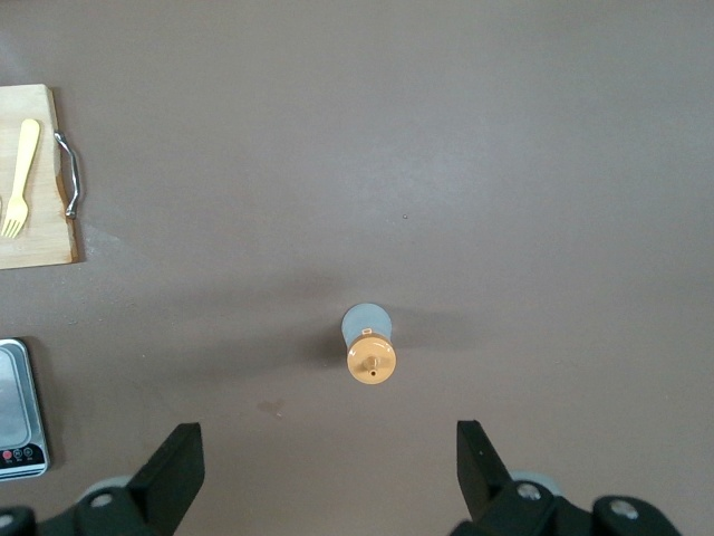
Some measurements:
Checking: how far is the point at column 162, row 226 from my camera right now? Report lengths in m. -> Approximately 0.61 meters.
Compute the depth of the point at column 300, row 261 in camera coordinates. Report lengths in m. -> Looks like 0.62 meters.
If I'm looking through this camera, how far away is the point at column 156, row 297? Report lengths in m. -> It's 0.62 meters away.
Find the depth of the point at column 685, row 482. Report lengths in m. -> About 0.66 meters from the camera.
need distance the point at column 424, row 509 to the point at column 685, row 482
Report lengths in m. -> I get 0.41 meters.
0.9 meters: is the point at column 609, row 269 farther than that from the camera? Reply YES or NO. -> NO.
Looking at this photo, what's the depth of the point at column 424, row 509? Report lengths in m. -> That's 0.66 meters.
